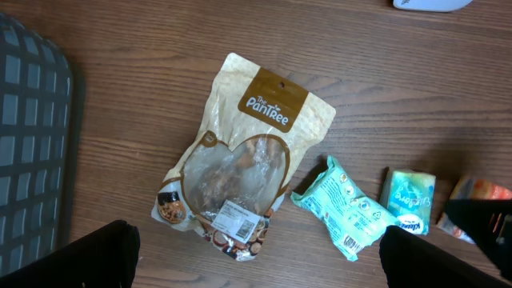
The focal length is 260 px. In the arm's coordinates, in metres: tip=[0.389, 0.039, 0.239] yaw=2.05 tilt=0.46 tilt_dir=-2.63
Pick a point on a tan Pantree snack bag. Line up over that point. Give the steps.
Tan Pantree snack bag: at (267, 119)
Spot straight below the gripper: (258, 173)
Offset right in the image ≈ 0.009 m
Offset up in the image ≈ 0.064 m
Image right, in the arm's axes = (cos(yaw), sin(yaw)) = (cos(2.05), sin(2.05)) = (-0.461, 0.887)
Image up, in the arm's axes = (-sin(yaw), cos(yaw)) = (-0.887, -0.461)
Move = offset right · image right + offset up · image up = 0.009 · (-0.461, 0.887) + 0.064 · (-0.887, -0.461) = (-0.061, -0.022) m
Goal = tip + move = (0.389, 0.039) + (-0.061, -0.022) = (0.328, 0.017) m
Length of the move = √((-0.061)² + (-0.022)²) = 0.065 m
Lined up to begin with (within 0.02 m)? 0.065 ≥ 0.02, so no
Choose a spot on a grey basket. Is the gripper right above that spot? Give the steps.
Grey basket: at (36, 78)
Spot straight below the gripper: (258, 173)
Offset right in the image ≈ -0.216 m
Offset up in the image ≈ 0.096 m
Image right, in the arm's axes = (cos(yaw), sin(yaw)) = (cos(2.05), sin(2.05)) = (-0.461, 0.887)
Image up, in the arm's axes = (-sin(yaw), cos(yaw)) = (-0.887, -0.461)
Move = offset right · image right + offset up · image up = -0.216 · (-0.461, 0.887) + 0.096 · (-0.887, -0.461) = (0.014, -0.236) m
Goal = tip + move = (0.389, 0.039) + (0.014, -0.236) = (0.403, -0.197) m
Length of the move = √(0.014² + (-0.236)²) = 0.236 m
Lined up (within 0.02 m)? 0.236 ≥ 0.02, so no
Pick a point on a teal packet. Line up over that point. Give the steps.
Teal packet: at (356, 218)
Spot straight below the gripper: (258, 173)
Offset right in the image ≈ 0.118 m
Offset up in the image ≈ -0.053 m
Image right, in the arm's axes = (cos(yaw), sin(yaw)) = (cos(2.05), sin(2.05)) = (-0.461, 0.887)
Image up, in the arm's axes = (-sin(yaw), cos(yaw)) = (-0.887, -0.461)
Move = offset right · image right + offset up · image up = 0.118 · (-0.461, 0.887) + (-0.053) · (-0.887, -0.461) = (-0.007, 0.129) m
Goal = tip + move = (0.389, 0.039) + (-0.007, 0.129) = (0.382, 0.168) m
Length of the move = √((-0.007)² + 0.129²) = 0.129 m
Lined up to begin with (within 0.02 m)? 0.129 ≥ 0.02, so no
